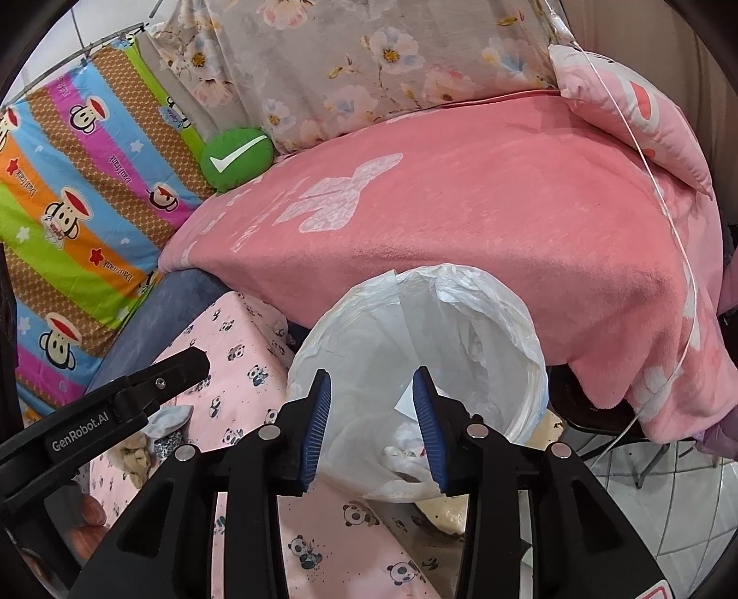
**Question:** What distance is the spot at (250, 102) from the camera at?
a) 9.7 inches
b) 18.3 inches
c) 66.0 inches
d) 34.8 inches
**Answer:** d

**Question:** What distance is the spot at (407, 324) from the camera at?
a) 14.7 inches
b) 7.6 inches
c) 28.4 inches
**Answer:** a

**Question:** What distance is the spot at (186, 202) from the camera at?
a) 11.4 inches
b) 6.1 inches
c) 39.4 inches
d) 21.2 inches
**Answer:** c

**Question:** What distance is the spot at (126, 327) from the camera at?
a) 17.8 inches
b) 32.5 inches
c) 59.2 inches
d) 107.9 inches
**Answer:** b

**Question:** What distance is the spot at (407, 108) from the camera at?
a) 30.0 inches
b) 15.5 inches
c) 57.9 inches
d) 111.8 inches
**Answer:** a

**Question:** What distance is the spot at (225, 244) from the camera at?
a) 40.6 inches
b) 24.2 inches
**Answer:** b

